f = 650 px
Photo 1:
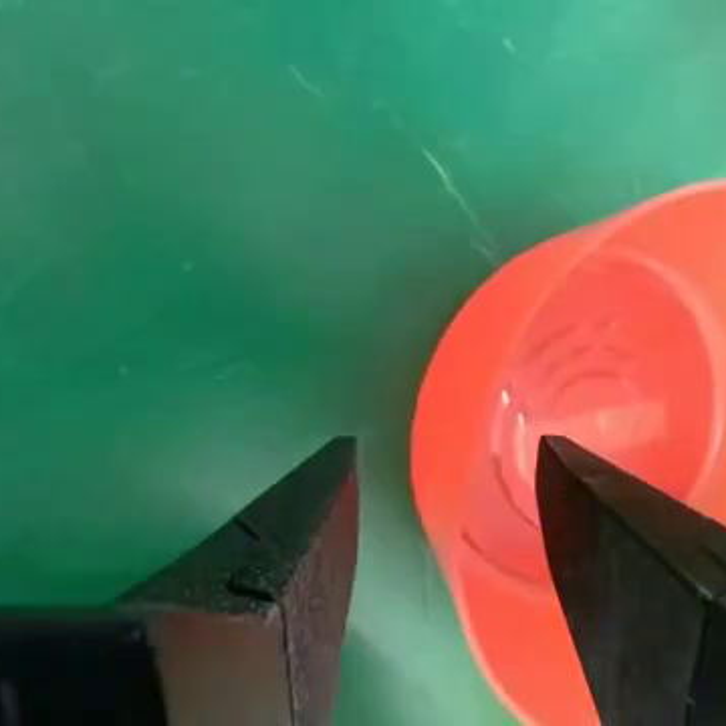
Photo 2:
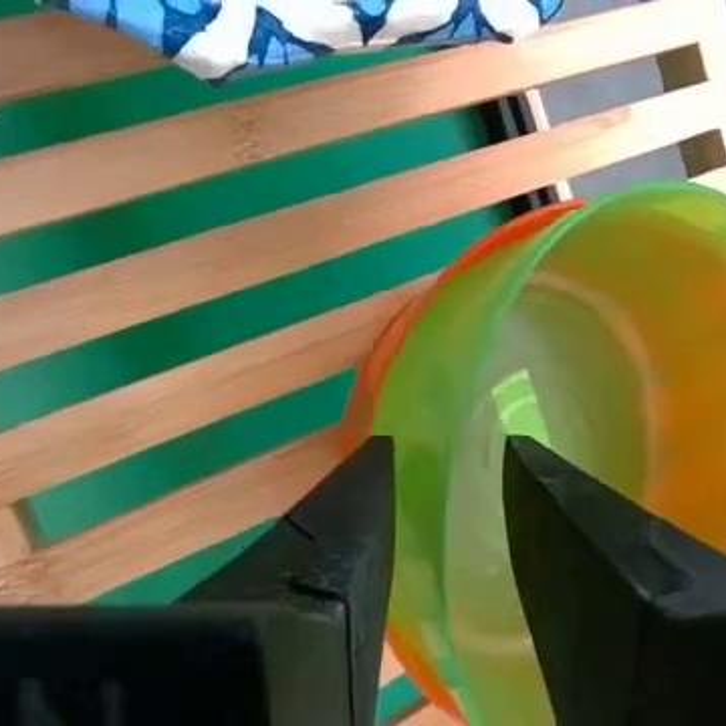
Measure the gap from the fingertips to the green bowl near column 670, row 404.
Approximately 9 centimetres.
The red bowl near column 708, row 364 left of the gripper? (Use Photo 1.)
no
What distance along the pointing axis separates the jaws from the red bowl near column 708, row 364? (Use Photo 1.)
Something like 7 centimetres.
